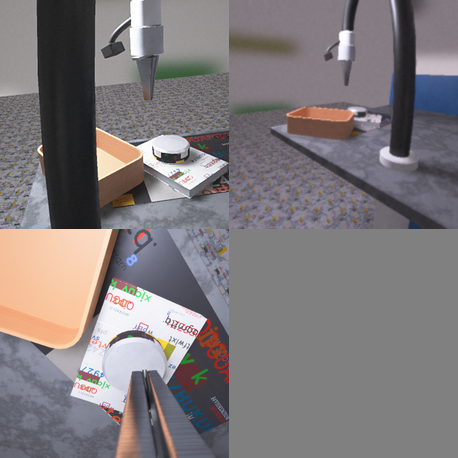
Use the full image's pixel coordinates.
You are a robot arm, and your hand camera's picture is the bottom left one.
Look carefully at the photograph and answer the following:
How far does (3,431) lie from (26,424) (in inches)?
2.12

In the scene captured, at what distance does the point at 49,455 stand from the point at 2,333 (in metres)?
0.28

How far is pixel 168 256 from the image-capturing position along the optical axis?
224 millimetres

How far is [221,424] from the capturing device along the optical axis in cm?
33.6

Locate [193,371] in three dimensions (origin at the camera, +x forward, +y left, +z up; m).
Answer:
(0.290, -0.131, -0.046)

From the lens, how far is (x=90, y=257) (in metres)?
0.23

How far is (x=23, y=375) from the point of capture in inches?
12.65

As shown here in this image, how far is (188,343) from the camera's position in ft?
0.81

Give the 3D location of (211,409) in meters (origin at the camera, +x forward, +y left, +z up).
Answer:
(0.319, -0.177, -0.120)

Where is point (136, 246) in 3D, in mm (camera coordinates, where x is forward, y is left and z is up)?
(223, -28, 120)

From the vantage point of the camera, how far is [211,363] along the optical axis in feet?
0.92

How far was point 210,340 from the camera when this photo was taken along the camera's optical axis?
0.27 meters

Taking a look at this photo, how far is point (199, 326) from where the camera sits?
9.29 inches

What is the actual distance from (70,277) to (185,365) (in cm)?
21.6

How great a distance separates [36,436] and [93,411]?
0.465 ft

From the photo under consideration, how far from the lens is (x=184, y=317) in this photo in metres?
0.23
